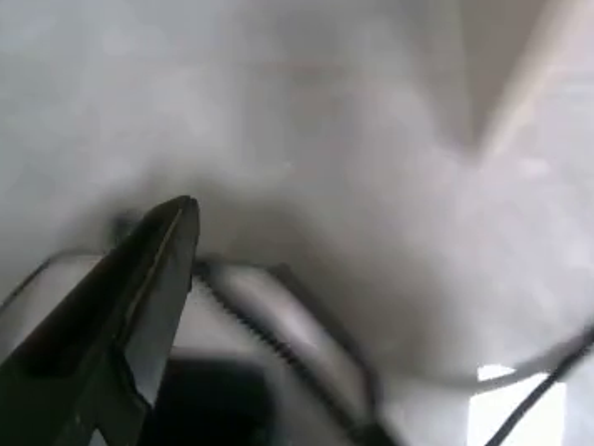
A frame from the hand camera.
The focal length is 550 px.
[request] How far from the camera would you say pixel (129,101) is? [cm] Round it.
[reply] Pixel (129,101) lies at roughly 86 centimetres from the camera.
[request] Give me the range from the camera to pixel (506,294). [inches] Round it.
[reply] The camera is separated from pixel (506,294) by 27 inches.
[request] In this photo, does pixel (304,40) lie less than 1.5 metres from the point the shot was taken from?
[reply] yes
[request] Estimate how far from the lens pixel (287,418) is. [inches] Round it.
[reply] The depth of pixel (287,418) is 21 inches.
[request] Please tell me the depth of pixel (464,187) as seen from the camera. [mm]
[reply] Measured from the camera, pixel (464,187) is 711 millimetres away.
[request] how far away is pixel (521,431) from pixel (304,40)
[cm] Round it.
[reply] The Euclidean distance from pixel (304,40) to pixel (521,431) measures 61 centimetres.
